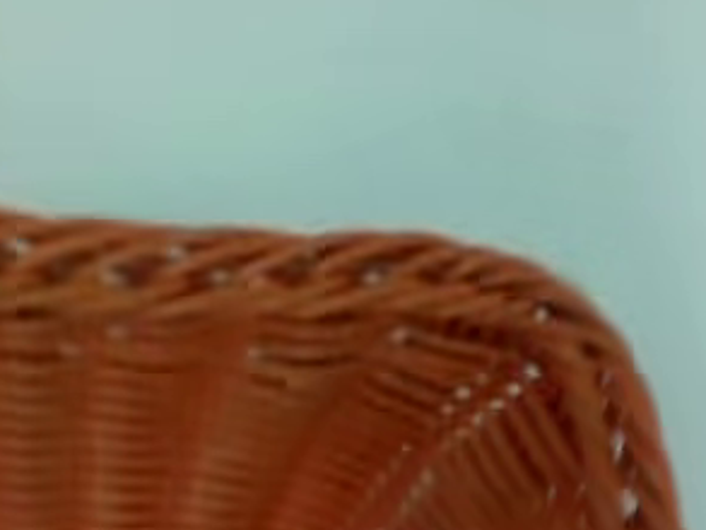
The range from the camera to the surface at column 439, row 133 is 0.39m.
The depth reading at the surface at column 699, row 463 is 0.36m.
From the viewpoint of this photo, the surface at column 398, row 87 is 0.39m away.
